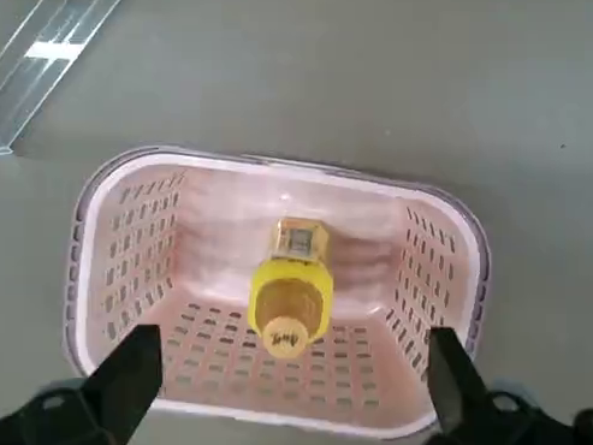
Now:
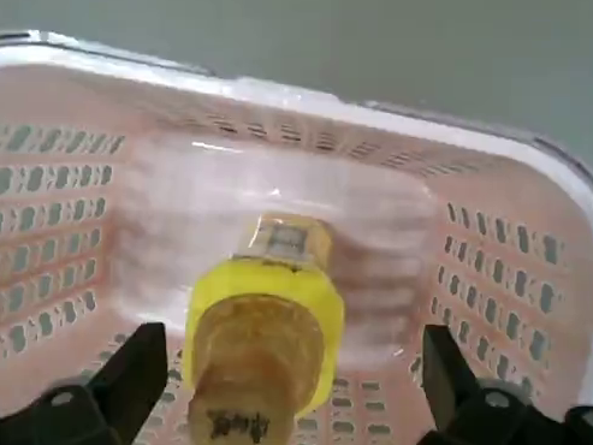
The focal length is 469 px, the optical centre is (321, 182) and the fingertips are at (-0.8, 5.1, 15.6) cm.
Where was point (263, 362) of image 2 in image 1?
[293, 311]
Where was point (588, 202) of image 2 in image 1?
[462, 223]
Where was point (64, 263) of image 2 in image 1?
[156, 260]
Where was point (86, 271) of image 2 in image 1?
[166, 263]
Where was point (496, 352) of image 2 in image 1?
[430, 304]
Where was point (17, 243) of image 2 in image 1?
[136, 251]
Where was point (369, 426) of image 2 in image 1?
[358, 354]
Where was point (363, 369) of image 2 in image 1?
[355, 319]
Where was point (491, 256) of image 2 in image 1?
[429, 245]
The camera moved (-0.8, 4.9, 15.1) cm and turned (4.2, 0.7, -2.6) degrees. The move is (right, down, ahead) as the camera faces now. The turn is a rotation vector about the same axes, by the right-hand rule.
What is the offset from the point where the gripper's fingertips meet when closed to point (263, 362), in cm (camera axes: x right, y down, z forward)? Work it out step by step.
Same point in image 1: (293, 311)
Lens distortion: small
Without the rotation = (293, 311) rotated by (-4.2, -0.7, 2.6) degrees = (280, 347)
Disparity in x = 280 - 263 = 17 px
Pixels from centre = 280 - 321 = -41 px
Depth = (focal length * move right - pixels from centre * move ahead) / disparity = (469 * (-0.8) - (-41) * 15.1) / 17 = (-375.2 - (-619.1)) / 17 = 243.9 / 17 = 14.3 cm
Right of the camera = (x - centre x) * depth / focal length = (263 - 321) * 14.3 / 469 = -1.8 cm
Down from the camera = (y - centre y) * depth / focal length = (362 - 182) * 14.3 / 469 = 5.5 cm
From the fingertips = (right, down, depth) - fingertips = (-1.8, 5.5, 14.3) - (-0.8, 5.1, 15.6) = (-1.0, 0.4, -1.3) cm
Between the fingers? yes
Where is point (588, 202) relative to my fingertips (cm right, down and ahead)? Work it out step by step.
Same point in image 1: (462, 223)
Lens distortion: small
Without the rotation = (462, 223) rotated by (-4.2, -0.7, 2.6) degrees = (454, 264)
Disparity in x = 454 - 588 = -134 px
Pixels from centre = 454 - 321 = 133 px
Depth = (focal length * move right - pixels from centre * move ahead) / disparity = (469 * (-0.8) - 133 * 15.1) / (-134) = (-375.2 - 2008.3) / (-134) = -2383.5 / (-134) = 17.8 cm
Right of the camera = (x - centre x) * depth / focal length = (588 - 321) * 17.8 / 469 = 10.1 cm
Down from the camera = (y - centre y) * depth / focal length = (202 - 182) * 17.8 / 469 = 0.8 cm
From the fingertips = (right, down, depth) - fingertips = (10.1, 0.8, 17.8) - (-0.8, 5.1, 15.6) = (10.9, -4.3, 2.2) cm
Between the fingers? no
